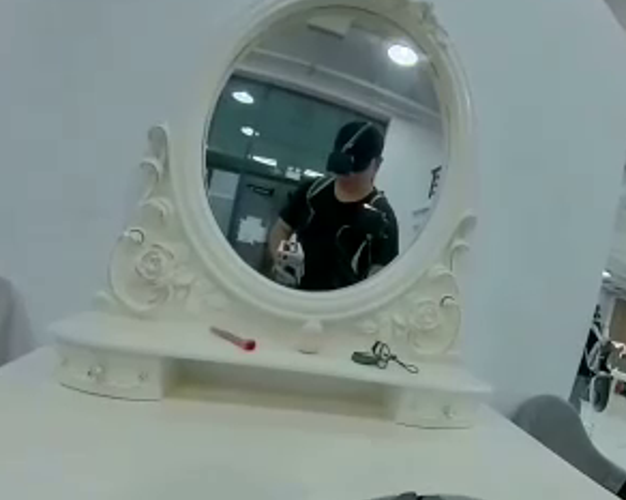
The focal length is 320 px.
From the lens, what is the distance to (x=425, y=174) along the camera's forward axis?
64.6 centimetres

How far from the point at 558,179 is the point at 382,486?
0.796m

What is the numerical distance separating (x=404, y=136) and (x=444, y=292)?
0.328 m

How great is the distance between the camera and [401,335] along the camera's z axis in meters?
0.600

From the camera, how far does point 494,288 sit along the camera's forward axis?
25.20 inches

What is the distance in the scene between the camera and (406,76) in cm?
64.5

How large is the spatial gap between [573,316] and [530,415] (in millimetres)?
309

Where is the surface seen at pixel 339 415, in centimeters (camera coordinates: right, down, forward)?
(3.5, 27.6, 50.2)

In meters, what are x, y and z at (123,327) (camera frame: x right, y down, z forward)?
(-0.309, 0.107, 0.506)

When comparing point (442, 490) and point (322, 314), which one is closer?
point (442, 490)

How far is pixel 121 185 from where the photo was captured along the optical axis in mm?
582

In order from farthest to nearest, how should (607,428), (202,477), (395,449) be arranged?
(607,428), (395,449), (202,477)

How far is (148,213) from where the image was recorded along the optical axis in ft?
1.864

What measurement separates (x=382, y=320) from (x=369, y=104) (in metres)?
0.428

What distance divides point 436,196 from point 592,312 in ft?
2.013

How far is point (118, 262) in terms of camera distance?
0.560 m

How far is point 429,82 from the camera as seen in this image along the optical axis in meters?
0.646

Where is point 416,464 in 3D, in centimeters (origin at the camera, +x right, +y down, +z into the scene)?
(13.2, 29.4, 36.5)

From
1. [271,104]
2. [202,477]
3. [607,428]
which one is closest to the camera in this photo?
[202,477]

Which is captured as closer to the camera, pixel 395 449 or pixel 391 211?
pixel 395 449

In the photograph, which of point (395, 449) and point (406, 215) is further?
point (406, 215)

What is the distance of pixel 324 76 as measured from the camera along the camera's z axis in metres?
0.638

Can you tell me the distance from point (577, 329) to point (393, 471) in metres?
0.734
